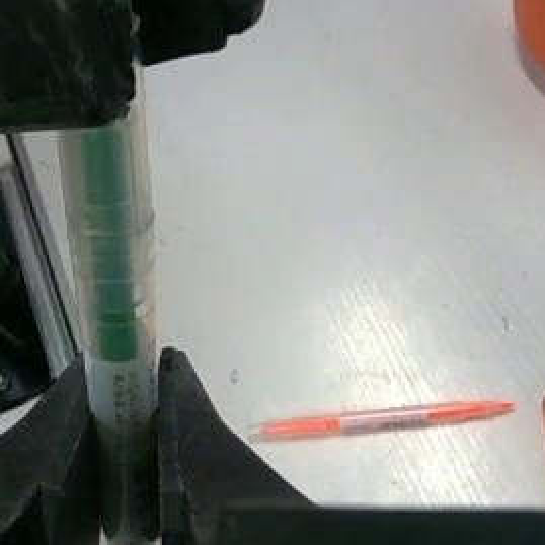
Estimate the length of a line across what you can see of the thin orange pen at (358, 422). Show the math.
Real size ≈ 14.3 cm
Opposite edges: (253, 433), (514, 407)
Apparent size = √((514 - 253)² + (433 - 407)²) = 262 px
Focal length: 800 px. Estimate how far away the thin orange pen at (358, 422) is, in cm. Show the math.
Depth = focal length · real size / apparent size = 800 · 14.3 / 262 = 43.7 cm
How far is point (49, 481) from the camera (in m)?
0.087
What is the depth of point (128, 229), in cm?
9.3
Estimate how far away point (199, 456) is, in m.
0.092
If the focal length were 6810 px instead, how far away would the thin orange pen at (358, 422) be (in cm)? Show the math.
Depth = focal length · real size / apparent size = 6810 · 14.3 / 262 = 371.7 cm
